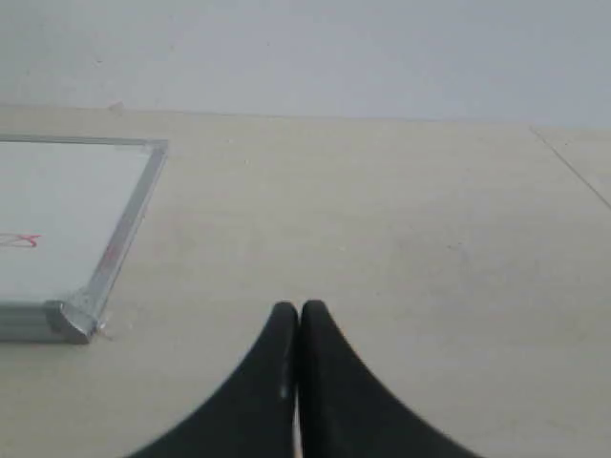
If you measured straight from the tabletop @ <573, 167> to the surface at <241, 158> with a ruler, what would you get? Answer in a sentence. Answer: The vector from the tabletop @ <573, 167> to the surface at <241, 158> has a length of 40.2 centimetres.
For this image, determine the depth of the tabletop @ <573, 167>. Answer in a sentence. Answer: Looking through the camera, the tabletop @ <573, 167> is about 57.6 centimetres away.
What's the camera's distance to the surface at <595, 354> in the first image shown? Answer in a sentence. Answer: The depth at the surface at <595, 354> in the first image shown is 33.8 centimetres.
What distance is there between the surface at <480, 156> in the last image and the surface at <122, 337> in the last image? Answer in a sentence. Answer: Measured in 3D, the distance from the surface at <480, 156> in the last image to the surface at <122, 337> in the last image is 45.6 centimetres.
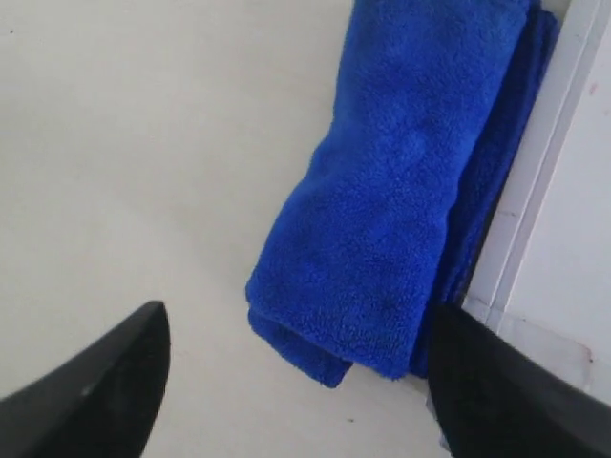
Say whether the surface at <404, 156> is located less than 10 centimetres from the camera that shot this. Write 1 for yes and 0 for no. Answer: 0
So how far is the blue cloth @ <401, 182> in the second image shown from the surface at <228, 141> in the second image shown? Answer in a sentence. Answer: The actual distance between the blue cloth @ <401, 182> in the second image shown and the surface at <228, 141> in the second image shown is close to 12.2 centimetres.
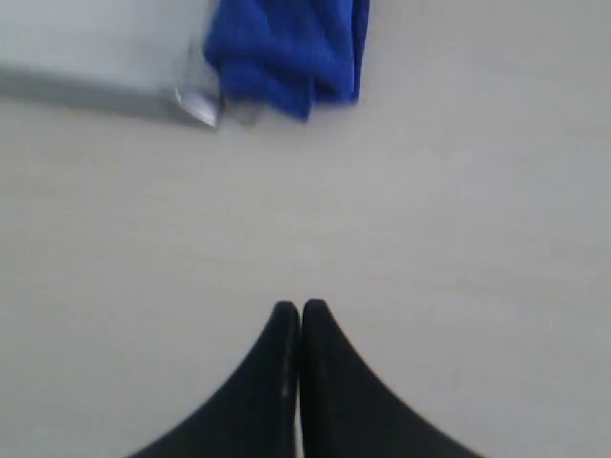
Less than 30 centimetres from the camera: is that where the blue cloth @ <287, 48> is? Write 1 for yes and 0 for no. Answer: 1
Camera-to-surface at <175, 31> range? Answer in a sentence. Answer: The surface at <175, 31> appears at a camera distance of 27.4 centimetres.
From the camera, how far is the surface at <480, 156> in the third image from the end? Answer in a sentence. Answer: The surface at <480, 156> in the third image from the end has a depth from the camera of 58.6 centimetres.
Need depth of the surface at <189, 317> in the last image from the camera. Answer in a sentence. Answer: The surface at <189, 317> in the last image appears at a camera distance of 25.7 centimetres.
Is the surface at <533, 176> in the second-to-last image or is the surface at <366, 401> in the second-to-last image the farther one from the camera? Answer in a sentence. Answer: Between the surface at <366, 401> in the second-to-last image and the surface at <533, 176> in the second-to-last image, the one that lies farther from the camera is the surface at <366, 401> in the second-to-last image.
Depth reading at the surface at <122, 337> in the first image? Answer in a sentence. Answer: The estimated depth of the surface at <122, 337> in the first image from the camera is 33.4 centimetres.
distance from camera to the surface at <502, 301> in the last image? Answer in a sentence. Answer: Measured from the camera, the surface at <502, 301> in the last image is 25.0 centimetres away.
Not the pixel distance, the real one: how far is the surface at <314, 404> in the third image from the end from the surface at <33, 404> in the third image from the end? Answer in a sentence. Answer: Measured point to point, the surface at <314, 404> in the third image from the end and the surface at <33, 404> in the third image from the end are 28.0 centimetres apart.
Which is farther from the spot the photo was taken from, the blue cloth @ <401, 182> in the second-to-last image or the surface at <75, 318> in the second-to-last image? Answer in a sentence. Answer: In terms of distance to the camera, between the blue cloth @ <401, 182> in the second-to-last image and the surface at <75, 318> in the second-to-last image the larger belongs to the surface at <75, 318> in the second-to-last image.
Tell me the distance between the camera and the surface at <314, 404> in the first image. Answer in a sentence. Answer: The range from the camera to the surface at <314, 404> in the first image is 8.1 centimetres.
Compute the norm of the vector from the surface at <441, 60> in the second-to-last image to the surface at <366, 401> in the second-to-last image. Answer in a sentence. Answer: The actual distance between the surface at <441, 60> in the second-to-last image and the surface at <366, 401> in the second-to-last image is close to 13.8 centimetres.
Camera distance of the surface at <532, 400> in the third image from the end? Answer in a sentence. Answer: The distance between the lens and the surface at <532, 400> in the third image from the end is 30.6 centimetres.
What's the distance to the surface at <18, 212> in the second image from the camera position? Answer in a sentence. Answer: Measured from the camera, the surface at <18, 212> in the second image is 36.0 centimetres away.
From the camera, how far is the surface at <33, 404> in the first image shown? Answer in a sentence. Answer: The estimated depth of the surface at <33, 404> in the first image shown from the camera is 28.9 centimetres.
